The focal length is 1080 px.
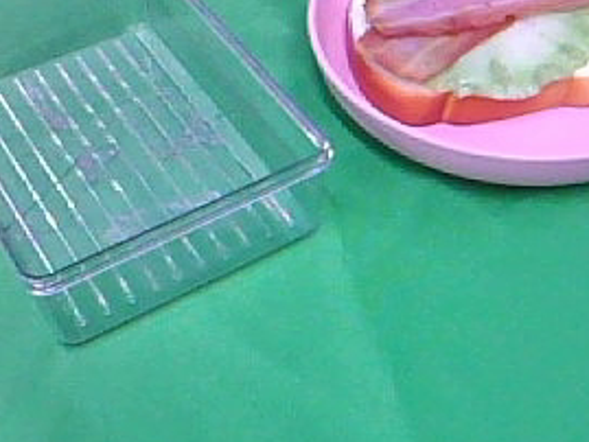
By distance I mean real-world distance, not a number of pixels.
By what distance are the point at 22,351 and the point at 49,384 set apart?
21 mm

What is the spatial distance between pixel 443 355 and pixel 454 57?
0.497ft

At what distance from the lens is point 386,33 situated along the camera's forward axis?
513mm

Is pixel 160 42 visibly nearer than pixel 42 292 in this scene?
No

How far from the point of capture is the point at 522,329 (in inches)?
17.11

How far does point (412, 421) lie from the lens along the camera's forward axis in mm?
408

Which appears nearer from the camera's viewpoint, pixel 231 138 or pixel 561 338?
pixel 561 338

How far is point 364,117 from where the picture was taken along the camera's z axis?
49.3cm

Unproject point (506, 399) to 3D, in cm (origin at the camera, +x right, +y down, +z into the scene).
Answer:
(8.2, 6.9, 41.2)

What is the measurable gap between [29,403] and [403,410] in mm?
145

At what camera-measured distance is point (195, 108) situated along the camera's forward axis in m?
0.530

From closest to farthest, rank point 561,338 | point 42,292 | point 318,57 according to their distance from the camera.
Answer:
point 42,292, point 561,338, point 318,57

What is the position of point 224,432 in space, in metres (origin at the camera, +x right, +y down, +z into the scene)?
(-0.026, 0.080, 0.409)

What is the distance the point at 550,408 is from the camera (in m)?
0.409

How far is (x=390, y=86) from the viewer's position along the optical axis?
50.2cm

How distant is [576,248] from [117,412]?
0.205 meters

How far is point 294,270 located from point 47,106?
0.162 metres

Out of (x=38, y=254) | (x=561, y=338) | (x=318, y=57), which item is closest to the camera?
(x=561, y=338)

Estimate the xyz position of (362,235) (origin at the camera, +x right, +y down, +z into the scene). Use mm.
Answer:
(30, 6, 471)

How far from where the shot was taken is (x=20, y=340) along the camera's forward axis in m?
0.442

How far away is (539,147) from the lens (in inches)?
19.57

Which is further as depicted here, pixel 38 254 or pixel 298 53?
pixel 298 53

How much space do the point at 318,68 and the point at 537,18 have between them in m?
0.111
